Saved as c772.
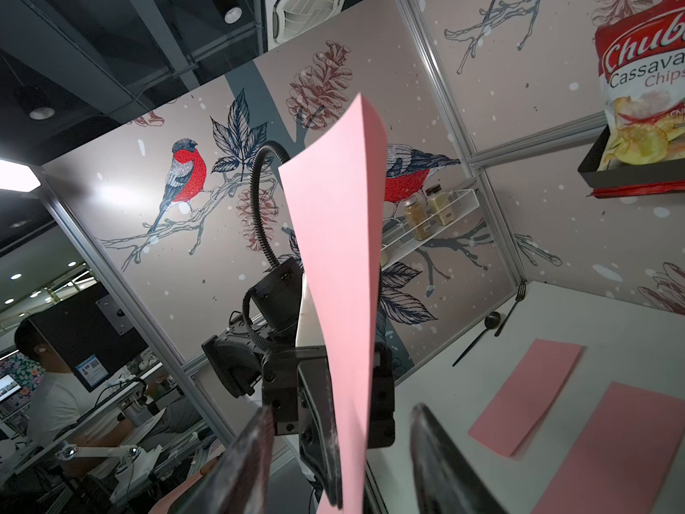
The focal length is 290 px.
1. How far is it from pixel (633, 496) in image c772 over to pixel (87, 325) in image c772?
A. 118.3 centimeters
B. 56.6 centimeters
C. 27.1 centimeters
A. 118.3 centimeters
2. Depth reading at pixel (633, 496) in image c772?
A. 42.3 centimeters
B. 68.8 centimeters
A. 42.3 centimeters
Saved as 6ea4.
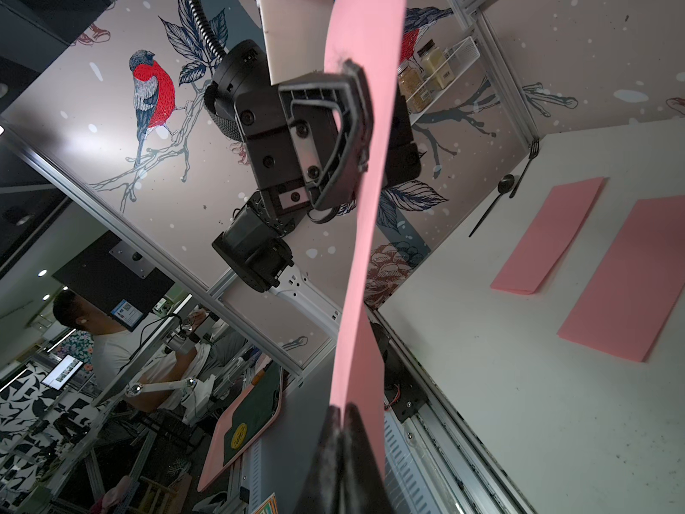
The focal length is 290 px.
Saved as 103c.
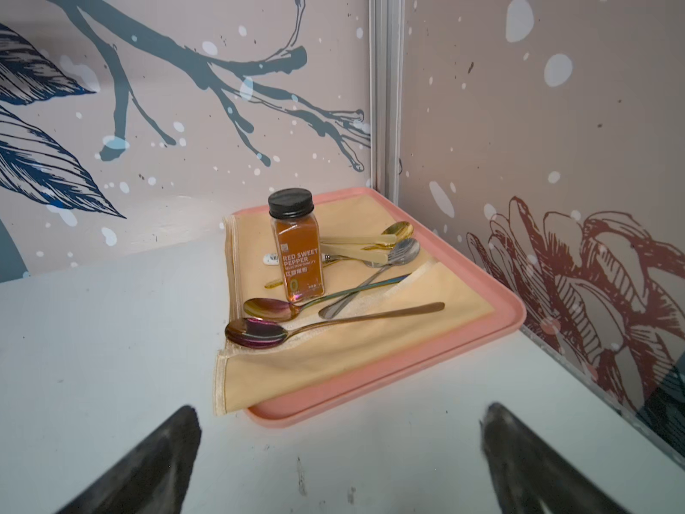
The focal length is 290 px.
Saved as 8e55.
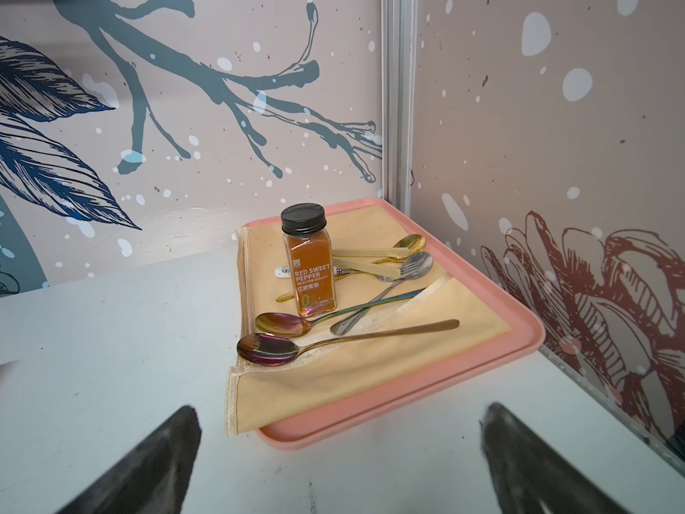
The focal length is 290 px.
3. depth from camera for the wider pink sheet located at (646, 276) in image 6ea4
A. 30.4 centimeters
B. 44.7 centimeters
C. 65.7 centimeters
B. 44.7 centimeters
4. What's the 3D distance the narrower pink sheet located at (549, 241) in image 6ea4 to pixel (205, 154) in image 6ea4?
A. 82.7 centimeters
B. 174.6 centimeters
A. 82.7 centimeters
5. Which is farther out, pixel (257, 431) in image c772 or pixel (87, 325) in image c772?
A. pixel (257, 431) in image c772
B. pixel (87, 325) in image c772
B. pixel (87, 325) in image c772
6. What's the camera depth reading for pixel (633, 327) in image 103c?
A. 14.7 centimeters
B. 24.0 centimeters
B. 24.0 centimeters
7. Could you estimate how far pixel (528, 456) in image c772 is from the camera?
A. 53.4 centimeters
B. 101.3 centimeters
A. 53.4 centimeters
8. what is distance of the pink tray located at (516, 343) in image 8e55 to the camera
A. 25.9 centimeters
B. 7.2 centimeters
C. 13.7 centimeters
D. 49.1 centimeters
A. 25.9 centimeters
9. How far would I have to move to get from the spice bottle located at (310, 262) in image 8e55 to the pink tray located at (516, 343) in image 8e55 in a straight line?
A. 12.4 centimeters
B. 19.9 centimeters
B. 19.9 centimeters
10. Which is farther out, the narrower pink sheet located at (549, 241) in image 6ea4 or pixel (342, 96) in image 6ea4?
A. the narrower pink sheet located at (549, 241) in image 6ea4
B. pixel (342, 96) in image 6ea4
A. the narrower pink sheet located at (549, 241) in image 6ea4
